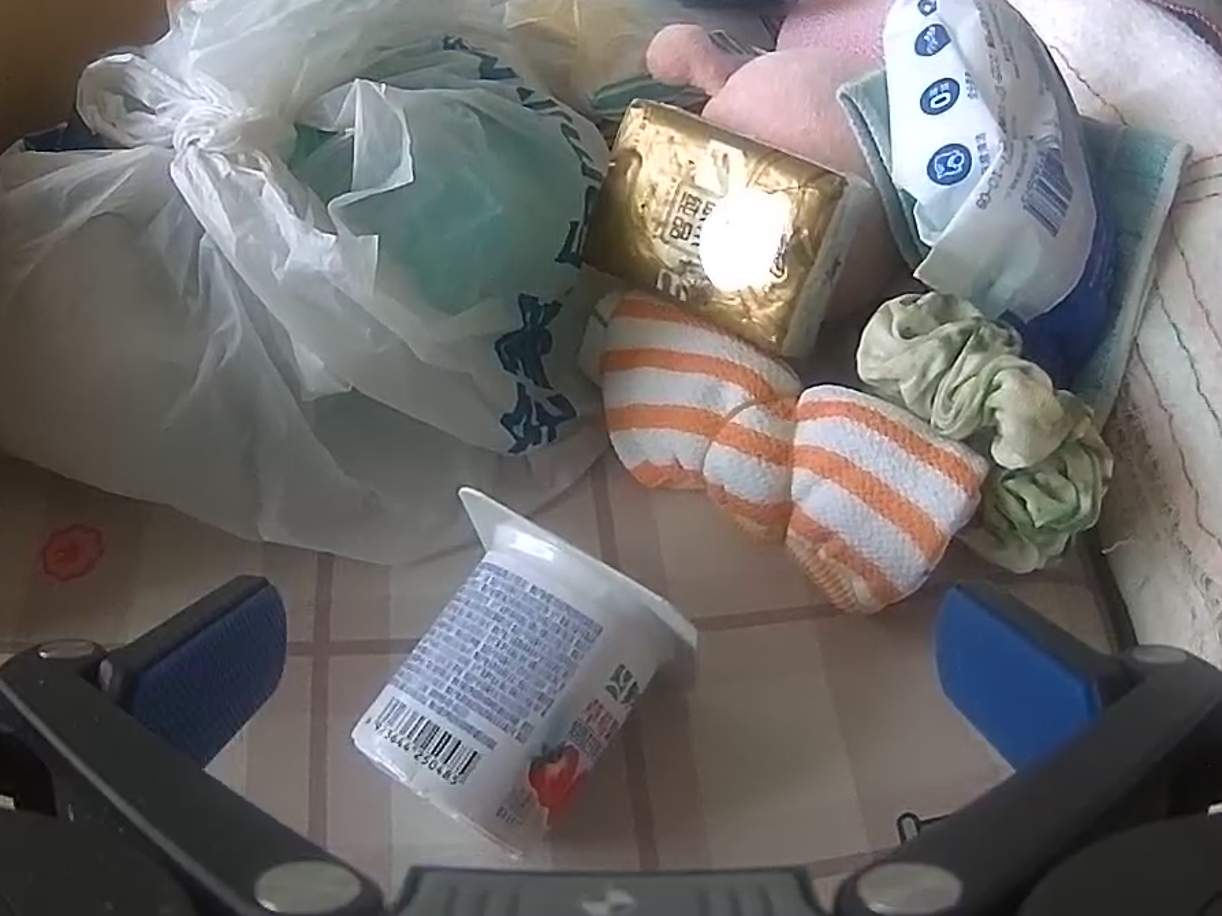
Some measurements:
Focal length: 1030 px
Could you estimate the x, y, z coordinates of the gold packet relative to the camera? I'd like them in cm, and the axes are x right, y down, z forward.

(3.5, -3.4, 28.6)

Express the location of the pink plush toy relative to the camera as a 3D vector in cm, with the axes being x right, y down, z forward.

(5.4, -7.9, 31.6)

